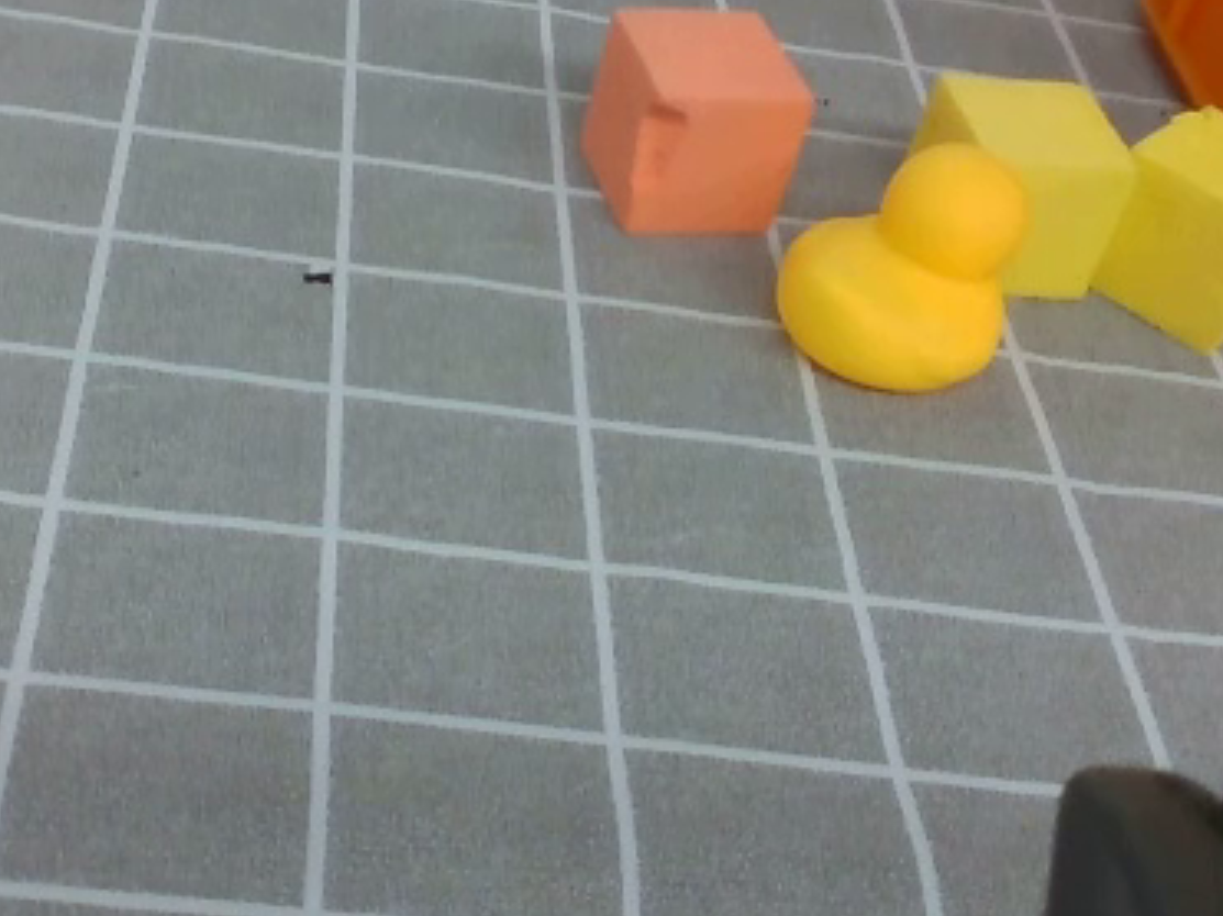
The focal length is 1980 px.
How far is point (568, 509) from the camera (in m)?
0.383
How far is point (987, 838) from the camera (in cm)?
34.0
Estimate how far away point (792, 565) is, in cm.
38.2
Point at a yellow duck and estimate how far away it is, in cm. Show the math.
Pixel: (891, 301)
Edge pixels: (871, 387), (926, 149)
Size in the image = √((926 − 871)² + (387 − 149)²) = 244 px
Real size ≈ 5.4 cm
Depth = focal length × real size ÷ size in the image = 1980 × 5.4 ÷ 244 = 43.8 cm
